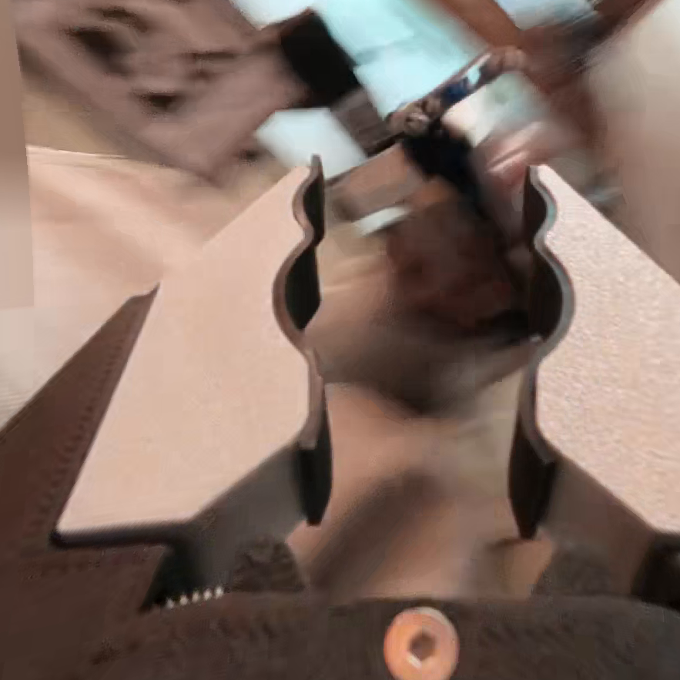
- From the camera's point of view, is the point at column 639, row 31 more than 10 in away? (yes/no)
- Yes
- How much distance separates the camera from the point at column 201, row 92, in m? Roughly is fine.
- Roughly 0.69 m
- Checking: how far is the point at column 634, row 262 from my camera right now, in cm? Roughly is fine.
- Roughly 9 cm
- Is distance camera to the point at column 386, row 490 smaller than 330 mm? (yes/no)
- Yes
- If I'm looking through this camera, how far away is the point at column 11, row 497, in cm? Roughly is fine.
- Roughly 8 cm
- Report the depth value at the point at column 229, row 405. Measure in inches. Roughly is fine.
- Roughly 3 in
